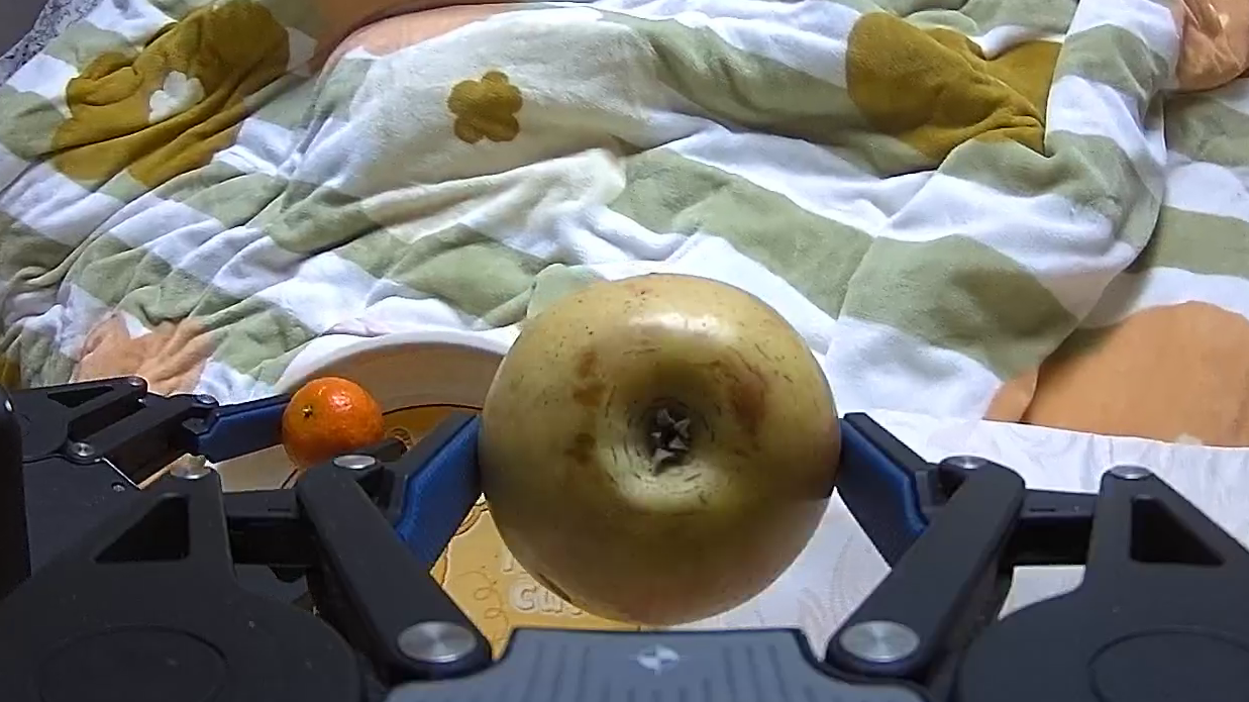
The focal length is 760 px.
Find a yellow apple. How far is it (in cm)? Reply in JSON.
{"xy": [658, 446], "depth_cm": 11.3}
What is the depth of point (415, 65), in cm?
63.3
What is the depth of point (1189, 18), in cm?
54.5
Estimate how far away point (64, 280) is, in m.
0.624
